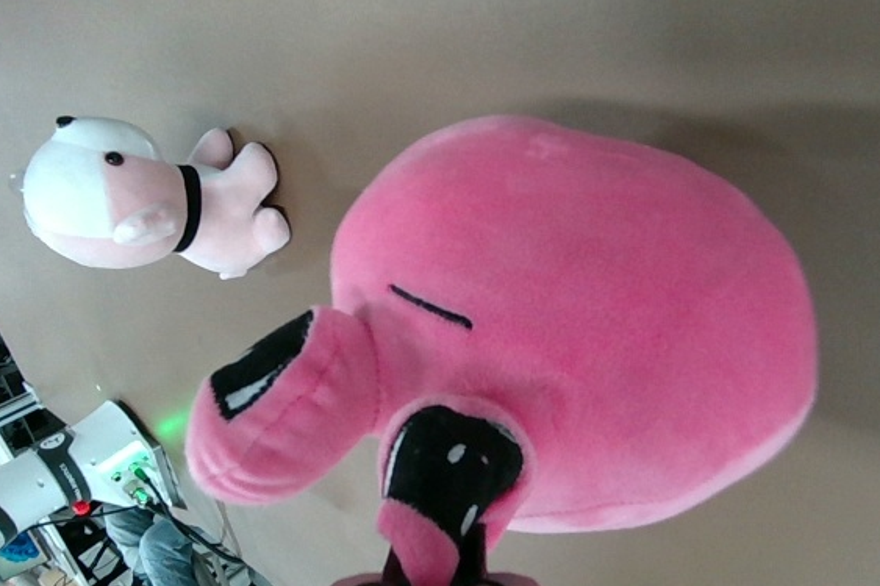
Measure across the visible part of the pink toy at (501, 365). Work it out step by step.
Real span ≈ 13.9 cm
Opposite edges: (339, 230), (677, 513)
Apparent span = √((677 - 339)² + (513 - 230)²) = 441 px
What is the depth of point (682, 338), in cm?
17.4
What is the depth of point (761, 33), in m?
0.270
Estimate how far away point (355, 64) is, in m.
0.420
